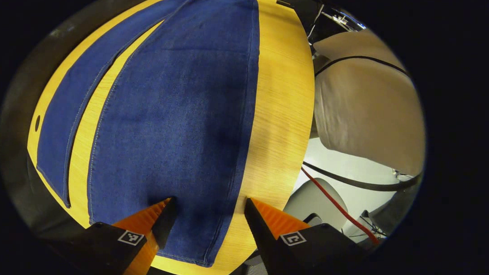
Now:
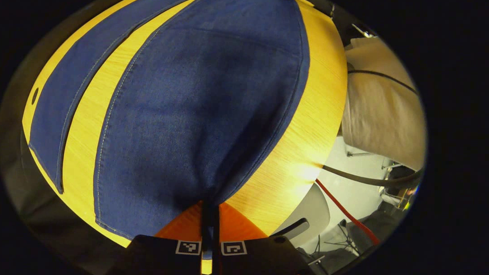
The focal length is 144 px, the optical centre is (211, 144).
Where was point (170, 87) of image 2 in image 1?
[146, 100]
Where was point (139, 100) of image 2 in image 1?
[124, 114]
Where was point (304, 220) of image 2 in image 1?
[315, 215]
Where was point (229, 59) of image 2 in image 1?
[190, 69]
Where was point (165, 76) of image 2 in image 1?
[142, 93]
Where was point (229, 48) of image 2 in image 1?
[190, 60]
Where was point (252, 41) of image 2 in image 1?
[209, 50]
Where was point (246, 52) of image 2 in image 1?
[205, 60]
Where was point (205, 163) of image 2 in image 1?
[181, 160]
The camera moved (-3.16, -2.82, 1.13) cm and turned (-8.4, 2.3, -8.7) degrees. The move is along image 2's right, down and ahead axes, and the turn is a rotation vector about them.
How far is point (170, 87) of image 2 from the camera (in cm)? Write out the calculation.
In image 1: (146, 100)
Lens distortion: too large to triangulate
Estimated depth: about 12.5 cm
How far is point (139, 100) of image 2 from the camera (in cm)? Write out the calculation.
In image 1: (124, 114)
Lens distortion: too large to triangulate
Estimated depth: about 12.8 cm
